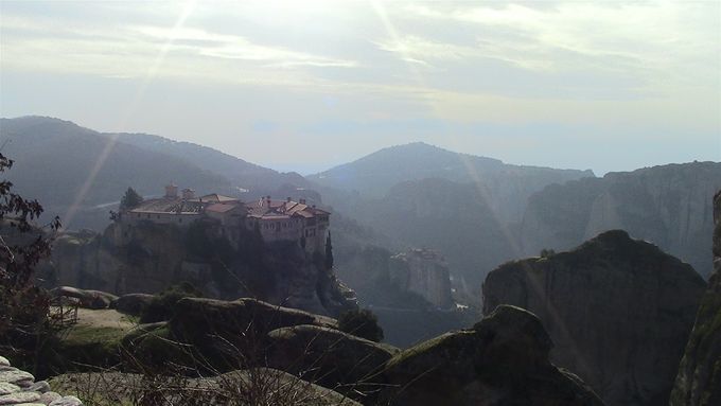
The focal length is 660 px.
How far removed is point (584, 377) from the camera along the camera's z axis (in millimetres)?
37812

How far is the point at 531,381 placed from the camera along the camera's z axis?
17.1 metres

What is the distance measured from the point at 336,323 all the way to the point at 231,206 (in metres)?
39.1

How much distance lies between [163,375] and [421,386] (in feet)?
30.5

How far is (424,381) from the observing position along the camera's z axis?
634 inches

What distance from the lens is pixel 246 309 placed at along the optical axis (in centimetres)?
2134

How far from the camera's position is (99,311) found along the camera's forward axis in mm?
33969

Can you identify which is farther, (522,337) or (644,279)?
(644,279)

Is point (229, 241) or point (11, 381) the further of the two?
point (229, 241)

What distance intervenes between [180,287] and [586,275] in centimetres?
2384

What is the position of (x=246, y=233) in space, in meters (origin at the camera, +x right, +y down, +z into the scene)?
(-11.36, 3.06, 65.69)

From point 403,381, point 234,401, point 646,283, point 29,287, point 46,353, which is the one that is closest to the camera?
point 234,401

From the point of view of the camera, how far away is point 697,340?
26188 millimetres

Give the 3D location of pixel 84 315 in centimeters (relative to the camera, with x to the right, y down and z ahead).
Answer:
(-1277, 519, 3047)

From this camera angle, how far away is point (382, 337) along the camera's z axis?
35250 mm

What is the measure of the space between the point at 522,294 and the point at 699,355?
15.4 m

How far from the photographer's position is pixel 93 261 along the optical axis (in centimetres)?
6669

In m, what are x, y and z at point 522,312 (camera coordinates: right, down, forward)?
(4.51, 3.05, 18.41)

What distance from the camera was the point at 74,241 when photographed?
7150cm

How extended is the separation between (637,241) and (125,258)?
4548 cm

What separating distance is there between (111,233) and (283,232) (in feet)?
56.5

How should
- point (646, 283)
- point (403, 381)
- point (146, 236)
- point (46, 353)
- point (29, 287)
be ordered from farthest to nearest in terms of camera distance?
point (146, 236), point (646, 283), point (46, 353), point (403, 381), point (29, 287)

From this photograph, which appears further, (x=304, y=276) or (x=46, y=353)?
(x=304, y=276)
